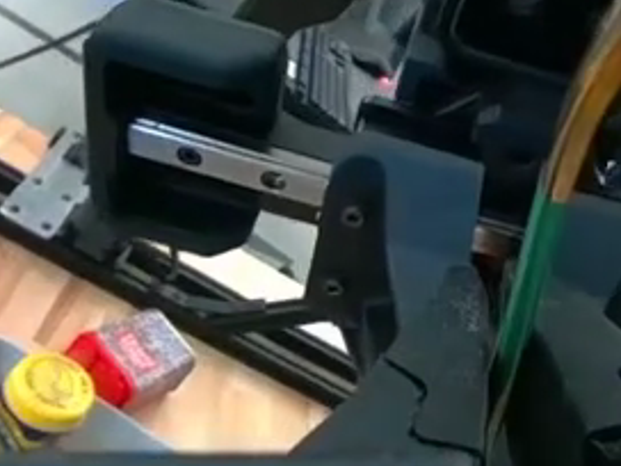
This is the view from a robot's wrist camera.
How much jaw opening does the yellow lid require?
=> In reality, the yellow lid is 49 mm wide.
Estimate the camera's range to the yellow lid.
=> From the viewpoint of this photo, the yellow lid is 427 mm away.
